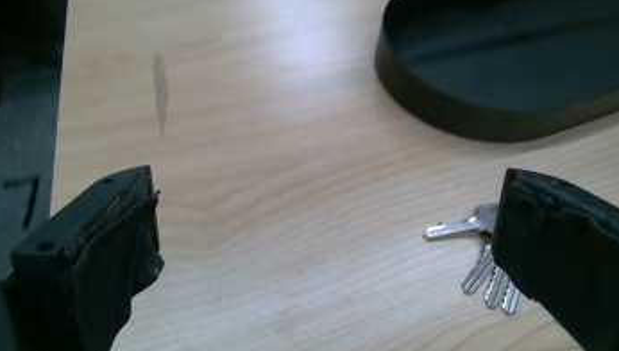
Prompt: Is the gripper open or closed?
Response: The gripper is open.

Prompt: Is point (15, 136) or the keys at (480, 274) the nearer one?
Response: The keys at (480, 274)

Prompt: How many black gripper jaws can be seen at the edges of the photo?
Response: Two black gripper jaws can be seen.

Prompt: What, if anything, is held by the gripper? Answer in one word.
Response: Nothing

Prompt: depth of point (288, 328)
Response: About 0.185 m

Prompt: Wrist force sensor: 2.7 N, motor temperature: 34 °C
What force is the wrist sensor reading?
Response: The wrist force sensor reads 2.7 N.

